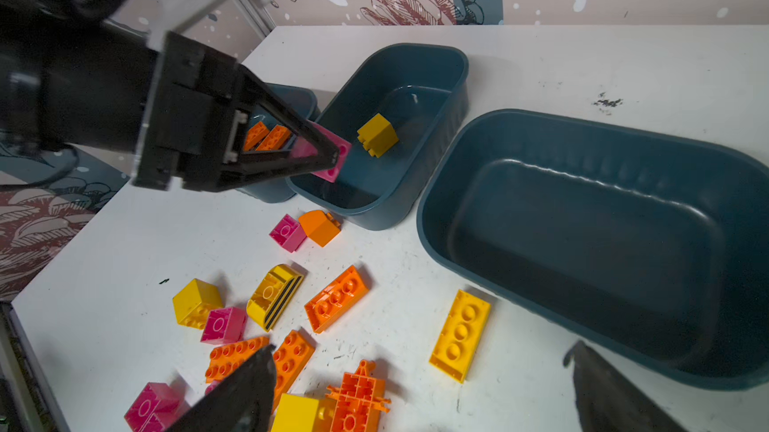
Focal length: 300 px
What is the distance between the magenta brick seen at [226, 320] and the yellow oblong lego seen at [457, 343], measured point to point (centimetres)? approx. 25.7 cm
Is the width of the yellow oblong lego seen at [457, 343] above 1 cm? yes
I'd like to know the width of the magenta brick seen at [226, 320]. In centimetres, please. approx. 4.2 cm
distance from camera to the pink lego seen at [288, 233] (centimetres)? approx. 36.3 cm
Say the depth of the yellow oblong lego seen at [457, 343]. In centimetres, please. approx. 25.7 cm
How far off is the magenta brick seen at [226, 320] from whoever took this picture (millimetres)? approx. 330 mm
